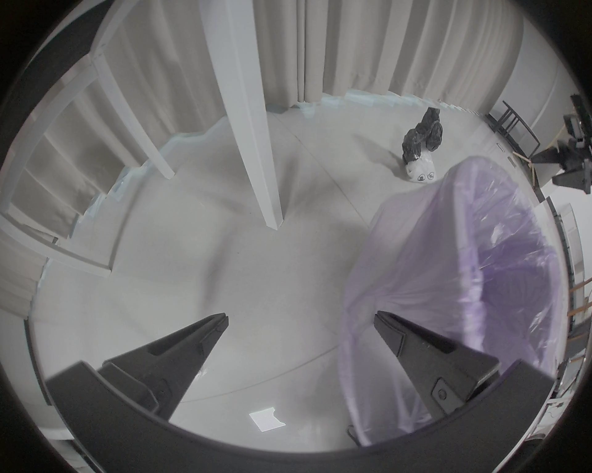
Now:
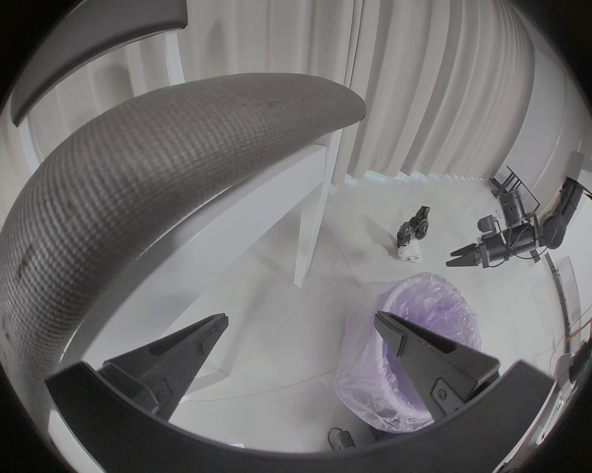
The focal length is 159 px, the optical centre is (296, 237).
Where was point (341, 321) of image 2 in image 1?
[344, 271]
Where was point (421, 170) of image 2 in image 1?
[413, 91]
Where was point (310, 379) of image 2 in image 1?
[311, 361]
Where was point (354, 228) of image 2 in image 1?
[343, 147]
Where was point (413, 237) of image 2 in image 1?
[423, 148]
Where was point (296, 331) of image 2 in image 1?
[279, 294]
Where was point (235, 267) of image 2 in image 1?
[190, 222]
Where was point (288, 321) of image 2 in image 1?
[265, 281]
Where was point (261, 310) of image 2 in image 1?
[227, 272]
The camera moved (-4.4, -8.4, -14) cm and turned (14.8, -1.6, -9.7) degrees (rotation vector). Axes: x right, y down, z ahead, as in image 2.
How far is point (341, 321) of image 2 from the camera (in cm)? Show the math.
Match in image 1: (344, 271)
Lens distortion: too large to triangulate
Depth ≈ 39.7 cm
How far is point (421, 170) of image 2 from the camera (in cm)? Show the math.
Match in image 1: (413, 91)
Lens distortion: too large to triangulate
Depth ≈ 88.3 cm
